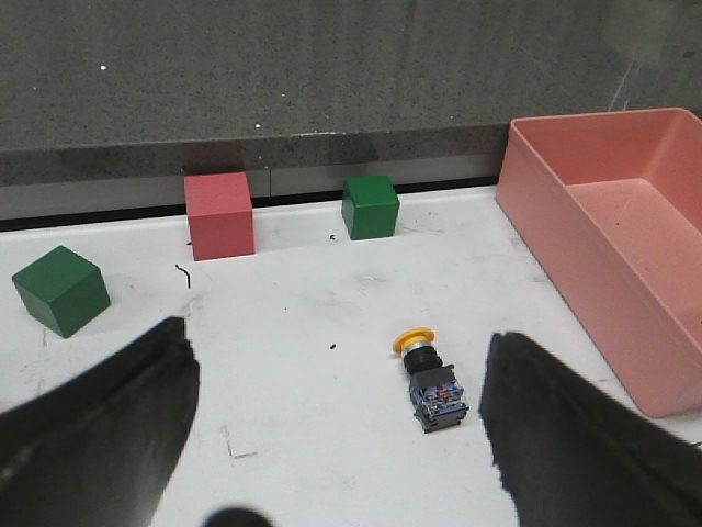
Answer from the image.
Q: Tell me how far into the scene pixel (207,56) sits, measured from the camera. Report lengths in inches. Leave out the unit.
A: 25.1
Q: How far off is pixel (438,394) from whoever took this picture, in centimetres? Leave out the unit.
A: 41.2
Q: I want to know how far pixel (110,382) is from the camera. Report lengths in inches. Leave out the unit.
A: 3.3
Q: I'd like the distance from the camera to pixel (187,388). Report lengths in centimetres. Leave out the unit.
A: 10.4
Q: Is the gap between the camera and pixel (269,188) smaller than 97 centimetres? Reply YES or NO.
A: YES.
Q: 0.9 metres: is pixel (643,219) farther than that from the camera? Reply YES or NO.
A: NO.
